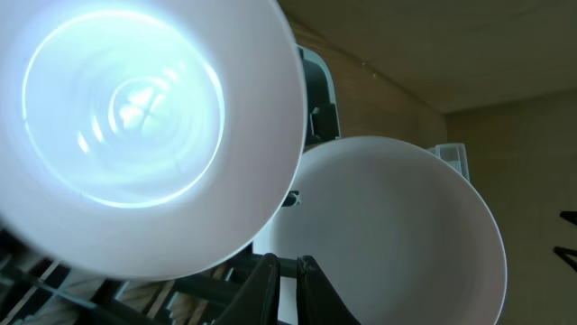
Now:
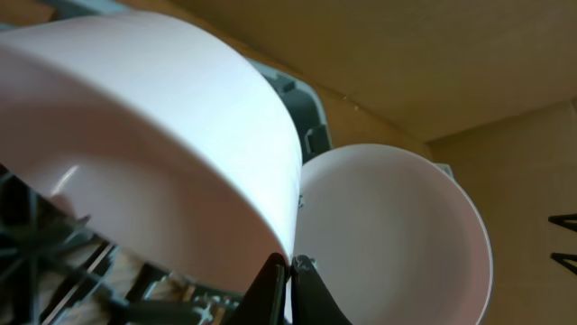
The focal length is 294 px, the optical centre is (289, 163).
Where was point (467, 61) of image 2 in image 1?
[509, 34]
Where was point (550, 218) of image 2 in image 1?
[561, 214]
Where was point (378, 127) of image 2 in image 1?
[394, 98]
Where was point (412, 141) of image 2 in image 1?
[428, 113]
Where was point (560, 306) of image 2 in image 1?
[546, 289]
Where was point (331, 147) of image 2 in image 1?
[338, 132]
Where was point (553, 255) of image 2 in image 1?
[555, 249]
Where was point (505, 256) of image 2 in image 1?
[502, 238]
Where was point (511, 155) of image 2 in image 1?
[531, 137]
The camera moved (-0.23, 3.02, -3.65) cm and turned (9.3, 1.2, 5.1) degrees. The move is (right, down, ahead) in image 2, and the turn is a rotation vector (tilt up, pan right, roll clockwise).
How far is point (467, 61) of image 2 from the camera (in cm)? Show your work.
Match in image 1: (509, 34)
Lens distortion: small
Corrected for the turn = (509, 34) rotated by (-9.3, -1.2, -5.1) degrees = (478, 72)
Parallax in x = 478 − 467 = 11 px
Pixels from centre = 478 − 289 = 189 px
Depth = (focal length × move right − pixels from centre × move ahead) ÷ parallax = (294 × (-0.23) − 189 × (-3.65)) ÷ 11 = (-67.62 − (-689.85)) ÷ 11 = 622.23 ÷ 11 = 56.6 cm
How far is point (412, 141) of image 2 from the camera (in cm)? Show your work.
Match in image 1: (428, 113)
Lens distortion: small
Corrected for the turn = (428, 113) rotated by (-9.3, -1.2, -5.1) degrees = (415, 150)
Parallax in y = 150 − 141 = 9 px, too small to triangulate
Estimated depth ≈ 99.6 cm
